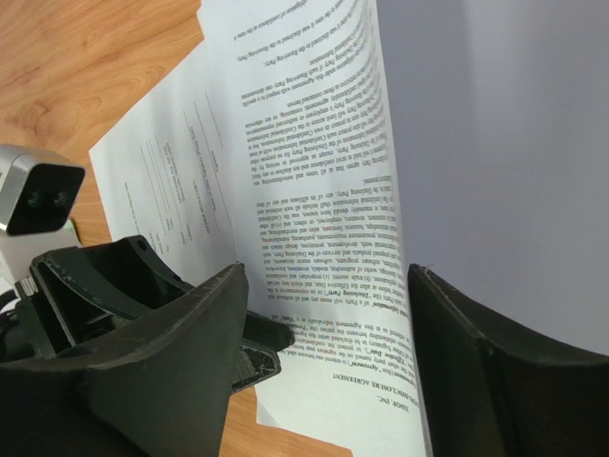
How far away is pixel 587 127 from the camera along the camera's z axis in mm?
141

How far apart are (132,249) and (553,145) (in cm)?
22.9

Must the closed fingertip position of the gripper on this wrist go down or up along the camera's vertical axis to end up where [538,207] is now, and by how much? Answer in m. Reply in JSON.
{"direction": "up", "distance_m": 0.025}

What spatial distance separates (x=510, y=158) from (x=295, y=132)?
113 mm

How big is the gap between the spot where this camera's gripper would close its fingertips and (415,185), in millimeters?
68

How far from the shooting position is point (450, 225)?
0.177 meters

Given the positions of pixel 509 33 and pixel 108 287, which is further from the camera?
pixel 108 287

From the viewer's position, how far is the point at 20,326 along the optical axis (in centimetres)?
22.5

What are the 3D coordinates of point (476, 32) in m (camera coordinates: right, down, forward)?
(0.070, -0.079, 0.161)

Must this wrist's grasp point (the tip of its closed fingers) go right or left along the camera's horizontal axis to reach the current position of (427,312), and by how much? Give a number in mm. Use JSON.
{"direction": "right", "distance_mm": 28}

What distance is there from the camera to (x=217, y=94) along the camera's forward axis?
262 mm

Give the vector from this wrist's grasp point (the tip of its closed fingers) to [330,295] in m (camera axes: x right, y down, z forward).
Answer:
(0.007, 0.020, 0.076)

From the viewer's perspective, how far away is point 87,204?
1.296 feet

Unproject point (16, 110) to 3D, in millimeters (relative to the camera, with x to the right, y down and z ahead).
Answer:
(-325, -134, 476)

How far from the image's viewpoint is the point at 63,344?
19.9 centimetres

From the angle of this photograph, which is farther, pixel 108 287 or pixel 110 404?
pixel 108 287

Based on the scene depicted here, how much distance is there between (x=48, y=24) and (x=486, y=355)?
0.479m

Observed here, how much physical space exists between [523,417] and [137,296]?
0.766ft

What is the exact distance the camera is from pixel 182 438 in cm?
8.9

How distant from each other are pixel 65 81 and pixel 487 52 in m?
0.384

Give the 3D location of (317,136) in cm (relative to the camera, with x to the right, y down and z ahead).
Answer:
(0.7, -4.9, 21.7)

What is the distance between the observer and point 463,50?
16.5cm

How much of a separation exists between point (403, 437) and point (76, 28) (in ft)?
1.345

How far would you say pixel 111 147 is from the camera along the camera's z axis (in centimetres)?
35.2

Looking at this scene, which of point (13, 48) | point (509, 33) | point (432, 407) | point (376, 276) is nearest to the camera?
point (432, 407)

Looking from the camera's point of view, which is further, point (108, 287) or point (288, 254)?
point (288, 254)

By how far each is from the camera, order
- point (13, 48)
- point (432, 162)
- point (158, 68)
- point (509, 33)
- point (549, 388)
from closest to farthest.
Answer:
point (549, 388)
point (509, 33)
point (432, 162)
point (158, 68)
point (13, 48)
